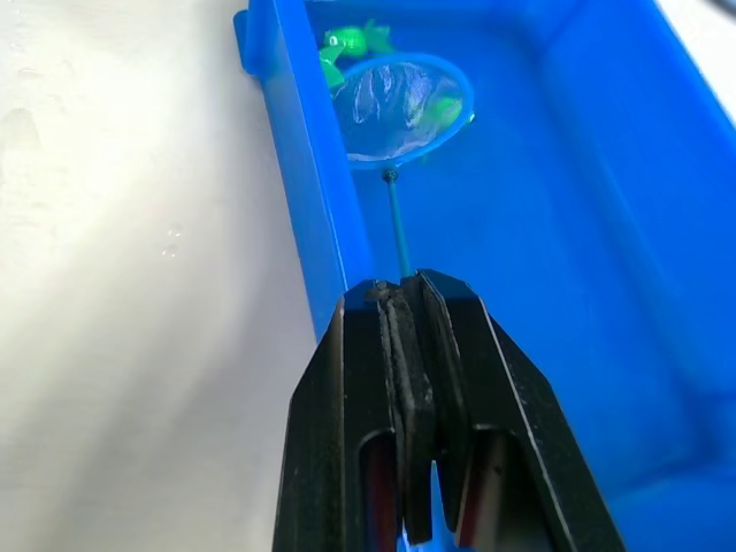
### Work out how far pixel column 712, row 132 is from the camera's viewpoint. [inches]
I'd estimate 8.4 inches.

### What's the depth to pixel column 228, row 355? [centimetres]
Roughly 17.5 centimetres from the viewpoint.

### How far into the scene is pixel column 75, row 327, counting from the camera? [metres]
0.166 metres or so.

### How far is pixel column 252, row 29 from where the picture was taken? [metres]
About 0.203 metres from the camera.

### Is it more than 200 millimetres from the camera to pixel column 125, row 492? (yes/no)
no

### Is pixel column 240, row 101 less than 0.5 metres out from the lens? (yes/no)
yes

